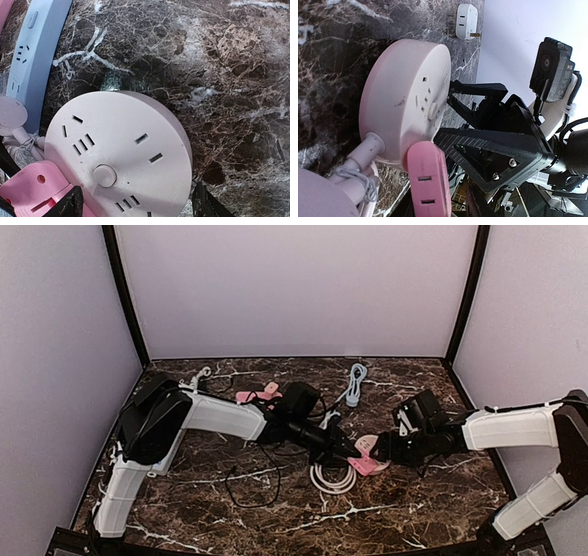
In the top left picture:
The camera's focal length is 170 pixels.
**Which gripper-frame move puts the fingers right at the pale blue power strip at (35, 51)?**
Along the gripper's own axes, the pale blue power strip at (35, 51) is offset from the fingertips by 9.5 cm to the left, 7.5 cm up and 8.4 cm forward.

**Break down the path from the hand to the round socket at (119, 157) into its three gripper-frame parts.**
To bring the fingertips to the round socket at (119, 157), the gripper must move 1.0 cm to the left, 2.3 cm up and 0.9 cm forward.

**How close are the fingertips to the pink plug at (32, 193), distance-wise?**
The separation between the fingertips and the pink plug at (32, 193) measures 6.6 cm.

